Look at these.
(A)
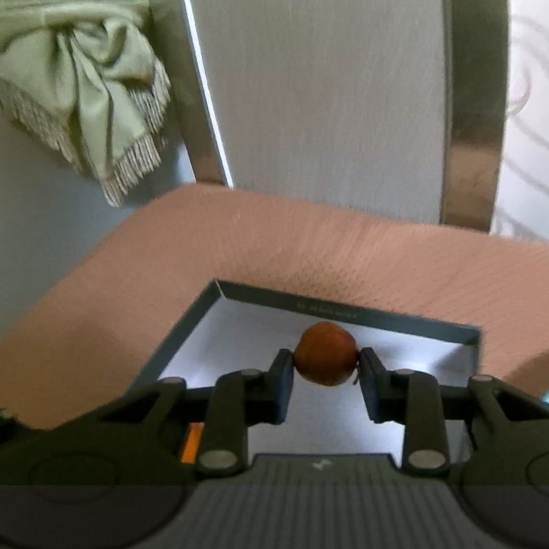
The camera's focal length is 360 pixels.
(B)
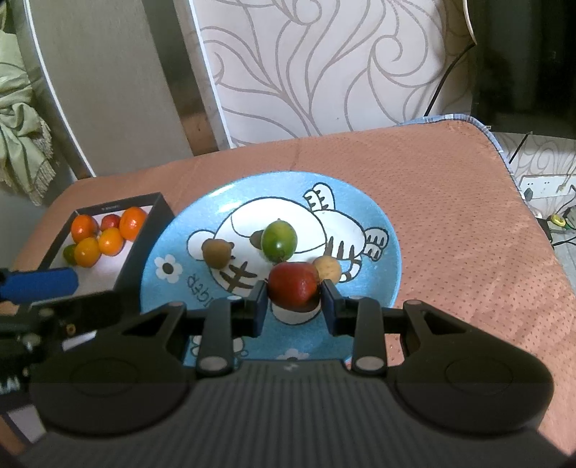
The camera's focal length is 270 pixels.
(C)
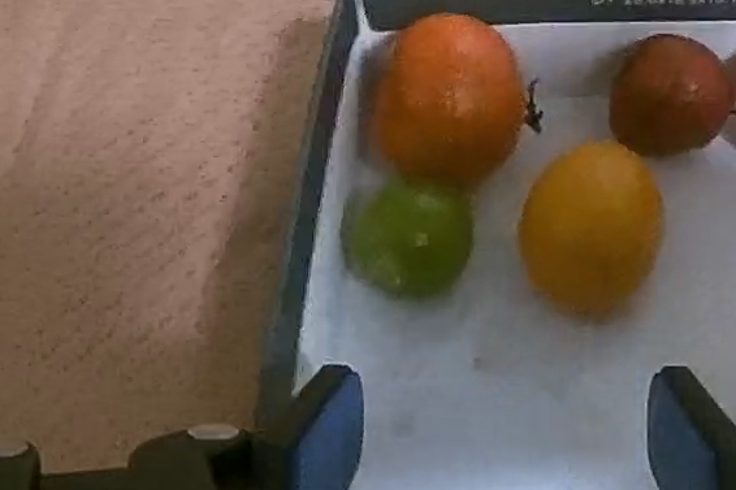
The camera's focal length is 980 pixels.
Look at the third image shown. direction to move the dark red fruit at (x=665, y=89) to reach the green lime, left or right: left
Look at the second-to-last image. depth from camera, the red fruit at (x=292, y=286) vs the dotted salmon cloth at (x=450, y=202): closer
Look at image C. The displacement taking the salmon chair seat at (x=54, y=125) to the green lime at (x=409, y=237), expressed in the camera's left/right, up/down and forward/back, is 11 centimeters to the right, 3 centimeters down and 6 centimeters back.
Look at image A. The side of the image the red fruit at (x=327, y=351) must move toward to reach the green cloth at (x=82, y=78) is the left.
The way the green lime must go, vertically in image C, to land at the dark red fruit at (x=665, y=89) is up.
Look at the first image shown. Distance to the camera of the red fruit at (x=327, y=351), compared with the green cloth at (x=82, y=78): closer.
